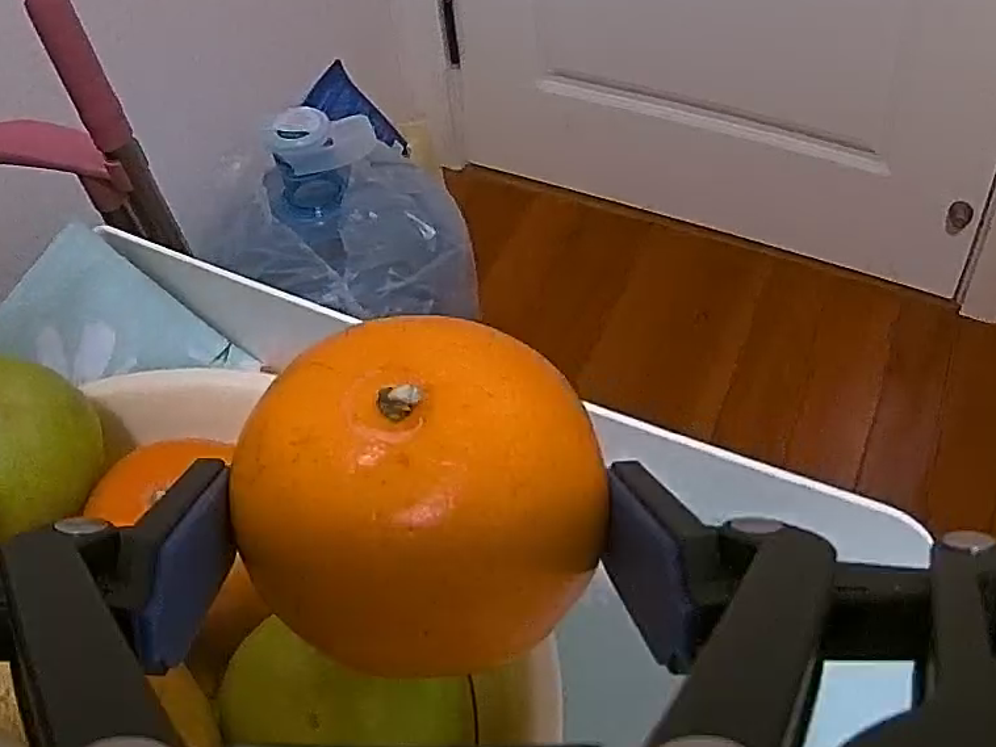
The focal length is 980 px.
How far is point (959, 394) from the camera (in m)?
1.10
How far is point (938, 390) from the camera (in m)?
1.12
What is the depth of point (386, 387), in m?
0.12
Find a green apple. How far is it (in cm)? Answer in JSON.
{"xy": [283, 692], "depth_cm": 17.7}
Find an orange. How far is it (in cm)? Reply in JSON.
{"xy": [414, 479], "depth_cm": 11.3}
